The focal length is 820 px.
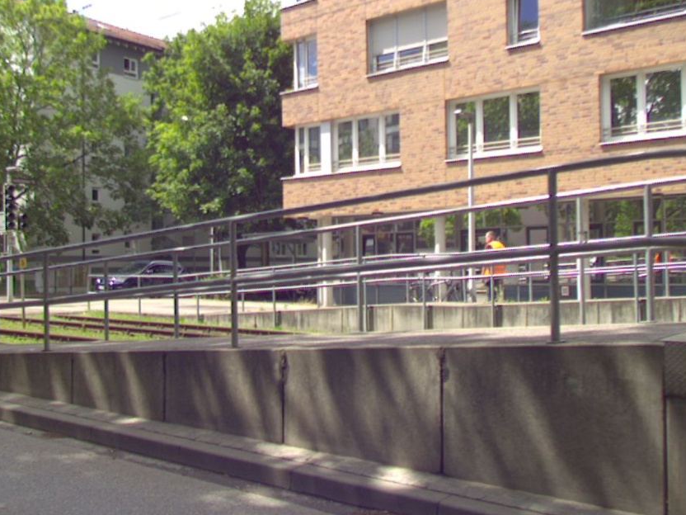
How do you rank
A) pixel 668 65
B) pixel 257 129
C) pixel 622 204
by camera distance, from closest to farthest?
pixel 668 65 < pixel 622 204 < pixel 257 129

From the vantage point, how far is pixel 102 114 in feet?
140

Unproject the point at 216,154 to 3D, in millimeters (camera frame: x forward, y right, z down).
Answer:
(29193, -4583, -3591)

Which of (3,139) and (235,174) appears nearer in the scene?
(235,174)

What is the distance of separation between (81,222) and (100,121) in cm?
526

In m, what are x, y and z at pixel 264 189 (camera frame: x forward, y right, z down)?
(29.01, -2.82, -2.35)

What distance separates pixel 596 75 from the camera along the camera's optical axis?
20821 mm

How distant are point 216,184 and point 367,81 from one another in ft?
23.9

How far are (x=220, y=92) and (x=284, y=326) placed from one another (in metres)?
14.2

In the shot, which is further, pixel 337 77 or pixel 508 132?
pixel 337 77

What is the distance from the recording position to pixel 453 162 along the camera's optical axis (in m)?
23.4

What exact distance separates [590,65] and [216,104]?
44.7ft

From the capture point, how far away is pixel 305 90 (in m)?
26.6

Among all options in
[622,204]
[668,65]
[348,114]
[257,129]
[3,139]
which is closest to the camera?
[668,65]

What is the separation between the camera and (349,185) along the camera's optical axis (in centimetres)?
2520

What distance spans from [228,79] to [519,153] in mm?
11274

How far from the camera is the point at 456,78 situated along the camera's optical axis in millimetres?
23078

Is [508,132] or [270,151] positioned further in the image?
[270,151]

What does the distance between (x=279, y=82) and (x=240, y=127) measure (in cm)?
255

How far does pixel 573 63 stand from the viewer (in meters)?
21.1

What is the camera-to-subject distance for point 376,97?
80.4 ft

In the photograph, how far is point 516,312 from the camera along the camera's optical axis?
47.0 feet

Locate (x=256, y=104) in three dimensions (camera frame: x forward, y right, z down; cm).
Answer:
(2952, -319, -539)
